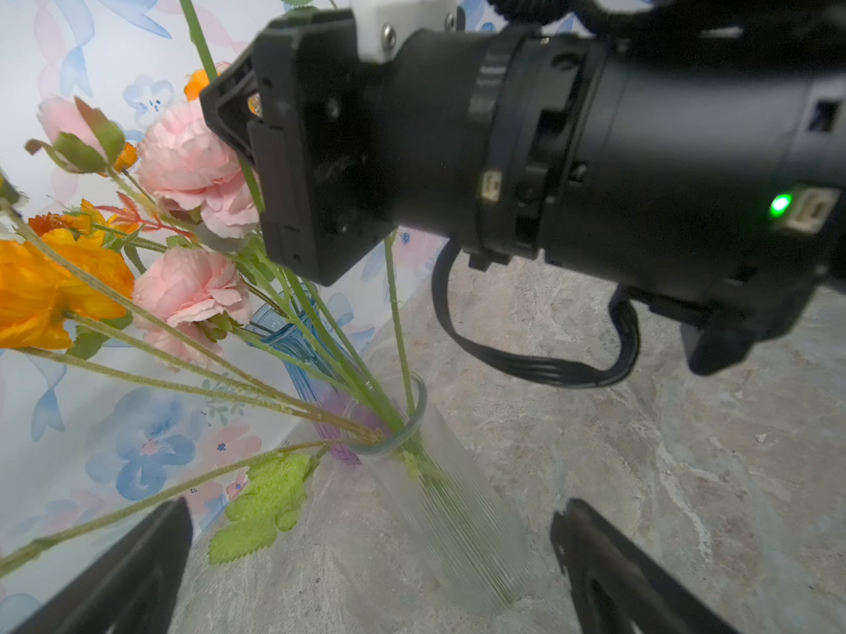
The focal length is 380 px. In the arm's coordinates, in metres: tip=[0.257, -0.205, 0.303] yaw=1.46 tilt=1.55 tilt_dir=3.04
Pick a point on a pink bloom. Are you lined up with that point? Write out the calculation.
Pink bloom: at (189, 168)
Spot straight below the gripper: below the image
Offset right in the image ≈ -0.047 m
Offset up in the image ≈ 0.130 m
Image right, in the arm's axes = (cos(yaw), sin(yaw)) = (cos(1.46), sin(1.46)) = (0.111, 0.994)
Image up, in the arm's axes = (-sin(yaw), cos(yaw)) = (-0.994, 0.111)
Move = offset right × image right + offset up × image up = -0.047 × (0.111, 0.994) + 0.130 × (-0.994, 0.111) = (-0.134, -0.032) m
New position = tip + move = (0.257, -0.205) + (-0.134, -0.032) = (0.123, -0.237) m
Length of the move = √((-0.134)² + (-0.032)²) = 0.138 m
Lined up (within 0.02 m)? 0.138 ≥ 0.02, so no
